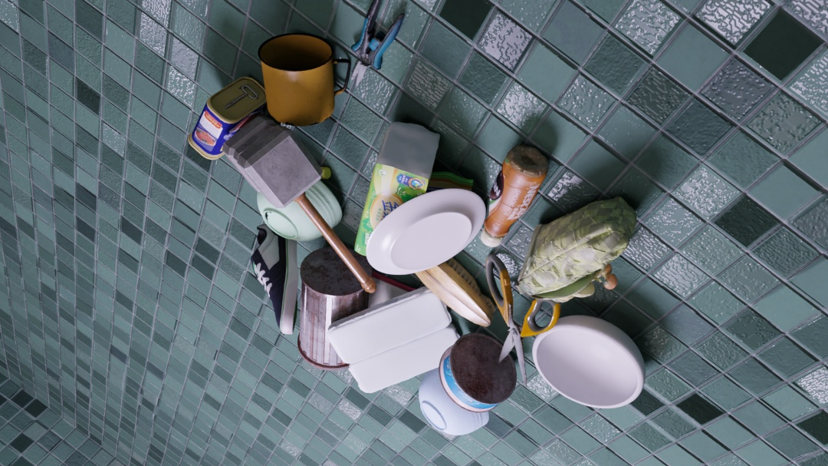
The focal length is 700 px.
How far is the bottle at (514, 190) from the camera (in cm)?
98.3
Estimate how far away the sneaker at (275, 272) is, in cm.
120.6
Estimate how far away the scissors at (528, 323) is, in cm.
110.2
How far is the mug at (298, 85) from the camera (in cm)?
99.7
